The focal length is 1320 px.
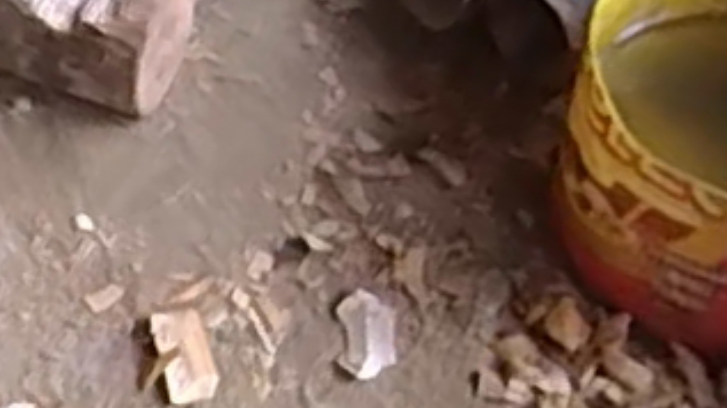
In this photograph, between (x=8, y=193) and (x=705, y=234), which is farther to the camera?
(x=8, y=193)

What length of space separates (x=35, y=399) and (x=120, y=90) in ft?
0.442

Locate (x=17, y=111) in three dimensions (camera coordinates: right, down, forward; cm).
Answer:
(-15.2, -4.0, 56.8)

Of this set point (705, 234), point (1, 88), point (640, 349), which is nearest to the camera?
point (705, 234)

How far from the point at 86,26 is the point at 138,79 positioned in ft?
0.101

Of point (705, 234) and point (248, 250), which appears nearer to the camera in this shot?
point (705, 234)

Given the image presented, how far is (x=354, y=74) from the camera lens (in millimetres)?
599

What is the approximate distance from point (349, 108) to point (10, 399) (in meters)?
0.196

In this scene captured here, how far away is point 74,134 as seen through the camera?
1.852ft

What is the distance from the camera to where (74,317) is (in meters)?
0.510

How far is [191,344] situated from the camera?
50.2 cm

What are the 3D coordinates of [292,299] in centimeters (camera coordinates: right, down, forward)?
(-2.8, 3.7, 52.0)

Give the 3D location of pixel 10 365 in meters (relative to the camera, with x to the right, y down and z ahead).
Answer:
(-0.134, 0.061, 0.495)

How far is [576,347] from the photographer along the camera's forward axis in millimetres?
514

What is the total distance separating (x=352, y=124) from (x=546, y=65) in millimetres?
89

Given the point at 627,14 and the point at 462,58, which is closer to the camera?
the point at 627,14

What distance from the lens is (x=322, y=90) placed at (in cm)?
58.8

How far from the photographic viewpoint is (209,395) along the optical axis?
491 millimetres

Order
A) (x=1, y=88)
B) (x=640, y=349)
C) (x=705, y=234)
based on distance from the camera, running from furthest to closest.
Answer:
(x=1, y=88) → (x=640, y=349) → (x=705, y=234)

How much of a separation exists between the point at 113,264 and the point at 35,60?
96 mm

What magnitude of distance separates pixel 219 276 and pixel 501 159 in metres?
0.135

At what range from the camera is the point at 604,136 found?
477 millimetres

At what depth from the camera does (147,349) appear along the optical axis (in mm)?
502
